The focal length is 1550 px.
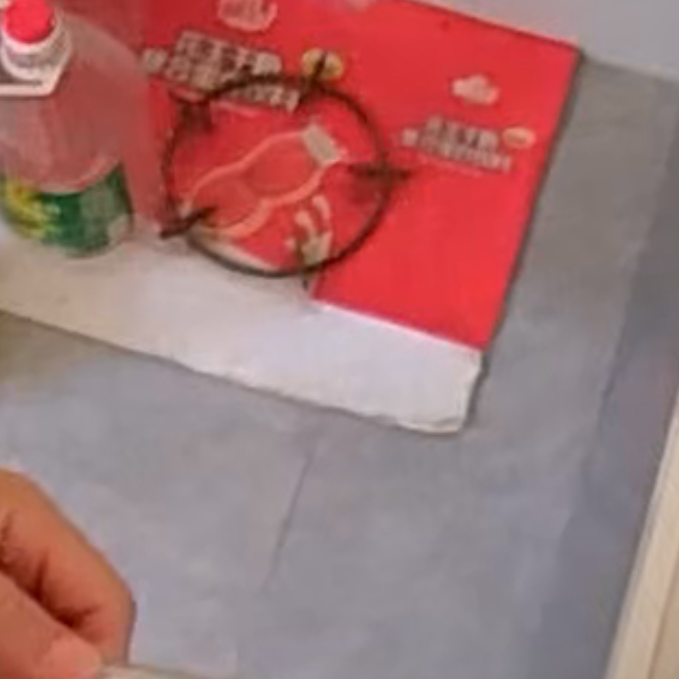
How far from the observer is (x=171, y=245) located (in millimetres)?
1436

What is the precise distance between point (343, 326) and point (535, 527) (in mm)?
253

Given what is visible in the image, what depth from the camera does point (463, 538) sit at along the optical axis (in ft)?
4.400

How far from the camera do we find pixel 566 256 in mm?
1422

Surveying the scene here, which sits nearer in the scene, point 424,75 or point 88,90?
point 88,90

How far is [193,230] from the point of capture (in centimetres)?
144.2

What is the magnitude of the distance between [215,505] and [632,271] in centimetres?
42.7

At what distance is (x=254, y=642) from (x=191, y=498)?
0.453ft

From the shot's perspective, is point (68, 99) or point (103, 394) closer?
point (68, 99)

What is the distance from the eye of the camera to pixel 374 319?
1421 millimetres

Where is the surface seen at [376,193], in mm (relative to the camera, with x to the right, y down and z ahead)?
(35, -139, 1472)

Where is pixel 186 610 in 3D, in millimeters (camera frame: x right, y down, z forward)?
(-132, 234, 1337)

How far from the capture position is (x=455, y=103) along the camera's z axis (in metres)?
1.489

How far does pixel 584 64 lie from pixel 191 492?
1.813ft

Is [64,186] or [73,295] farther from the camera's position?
[73,295]

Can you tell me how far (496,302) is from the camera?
1.418 m

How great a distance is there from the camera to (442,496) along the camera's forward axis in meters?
1.361

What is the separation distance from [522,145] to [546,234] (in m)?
0.096

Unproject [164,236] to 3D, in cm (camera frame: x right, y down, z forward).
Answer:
(-16.3, -9.6, 143.6)

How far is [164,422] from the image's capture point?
1.391 meters

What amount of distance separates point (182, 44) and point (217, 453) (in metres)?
0.410
